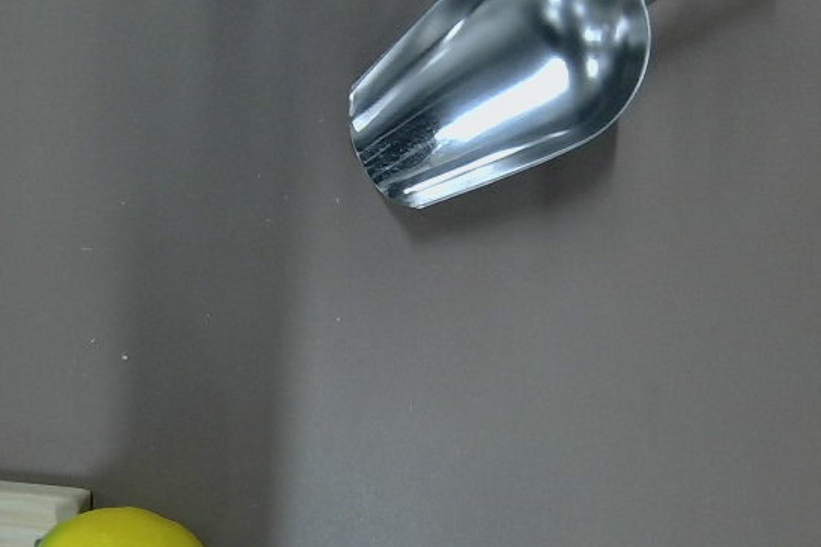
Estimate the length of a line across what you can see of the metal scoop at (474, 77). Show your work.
True span ≈ 14.5 cm
Endpoints: (351, 125), (645, 12)
Span in pixels = √((645 - 351)² + (125 - 12)²) = 315 px
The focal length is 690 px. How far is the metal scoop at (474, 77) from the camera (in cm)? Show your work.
Distance from the camera = focal length · true span / span in pixels = 690 · 14.5 / 315 = 31.8 cm
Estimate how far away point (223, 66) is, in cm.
36.6
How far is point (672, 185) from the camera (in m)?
0.360
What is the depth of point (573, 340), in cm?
36.7
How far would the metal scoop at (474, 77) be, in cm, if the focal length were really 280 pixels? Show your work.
Distance from the camera = focal length · true span / span in pixels = 280 · 14.5 / 315 = 12.9 cm
